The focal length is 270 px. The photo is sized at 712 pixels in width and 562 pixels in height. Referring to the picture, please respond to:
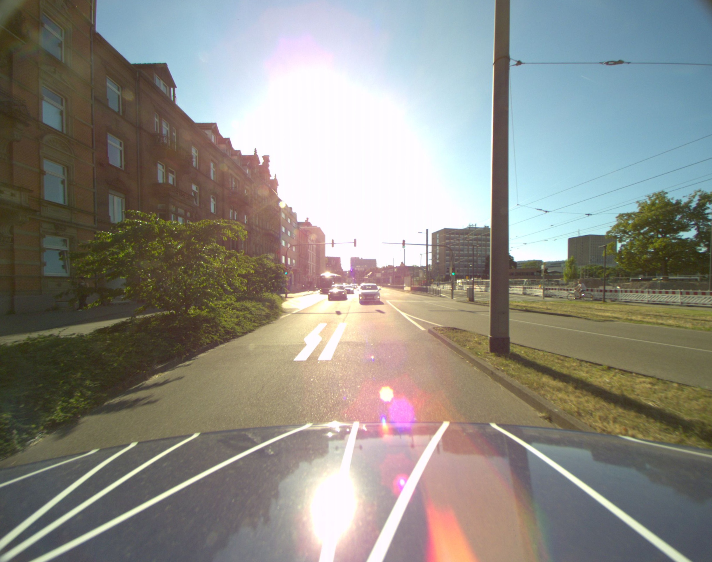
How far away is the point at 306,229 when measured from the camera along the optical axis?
255ft

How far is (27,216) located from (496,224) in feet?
58.6

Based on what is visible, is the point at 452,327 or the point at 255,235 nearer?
the point at 452,327

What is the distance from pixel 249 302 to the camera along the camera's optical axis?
12157 millimetres

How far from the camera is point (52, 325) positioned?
9.64m

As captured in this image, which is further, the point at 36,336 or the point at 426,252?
the point at 426,252

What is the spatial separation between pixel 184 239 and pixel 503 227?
23.4 ft

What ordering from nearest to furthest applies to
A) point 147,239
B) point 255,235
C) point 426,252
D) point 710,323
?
point 147,239
point 710,323
point 426,252
point 255,235

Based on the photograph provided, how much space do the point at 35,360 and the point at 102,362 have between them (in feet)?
2.62

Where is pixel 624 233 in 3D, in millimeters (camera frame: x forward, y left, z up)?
(63281, -63565, 11107)

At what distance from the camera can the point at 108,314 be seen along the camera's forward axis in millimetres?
12689

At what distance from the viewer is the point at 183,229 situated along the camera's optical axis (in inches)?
289

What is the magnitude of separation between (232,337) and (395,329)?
16.6ft

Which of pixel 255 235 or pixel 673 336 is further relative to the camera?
pixel 255 235

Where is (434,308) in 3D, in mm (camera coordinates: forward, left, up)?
(15190, -4476, -1591)

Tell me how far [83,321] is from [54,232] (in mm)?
6219

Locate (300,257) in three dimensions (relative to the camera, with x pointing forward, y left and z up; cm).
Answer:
(6627, 1386, 568)

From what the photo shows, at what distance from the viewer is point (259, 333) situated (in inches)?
361

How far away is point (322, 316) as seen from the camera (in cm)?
1354

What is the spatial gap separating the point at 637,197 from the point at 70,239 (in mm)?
88855

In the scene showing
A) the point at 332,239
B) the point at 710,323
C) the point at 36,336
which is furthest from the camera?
the point at 332,239

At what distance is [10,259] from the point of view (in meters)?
11.7

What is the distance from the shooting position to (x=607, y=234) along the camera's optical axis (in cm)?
6539
